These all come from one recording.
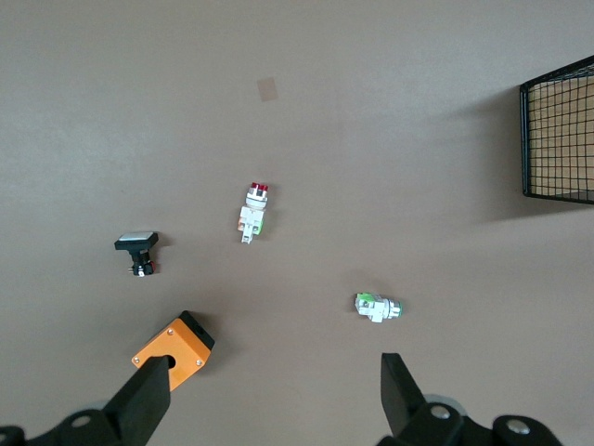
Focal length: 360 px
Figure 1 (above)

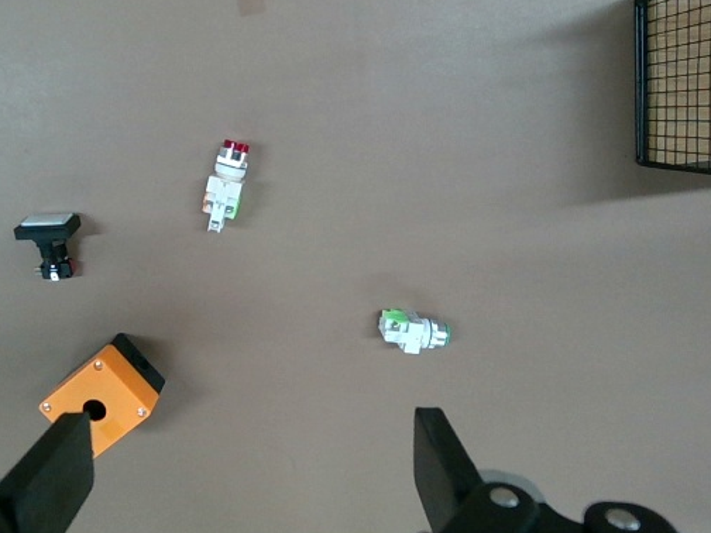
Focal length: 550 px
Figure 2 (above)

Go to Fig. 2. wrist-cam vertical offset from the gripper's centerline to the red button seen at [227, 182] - 63 mm up
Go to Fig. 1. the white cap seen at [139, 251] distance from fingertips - 398 mm
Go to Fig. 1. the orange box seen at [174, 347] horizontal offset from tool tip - 159 mm to the left
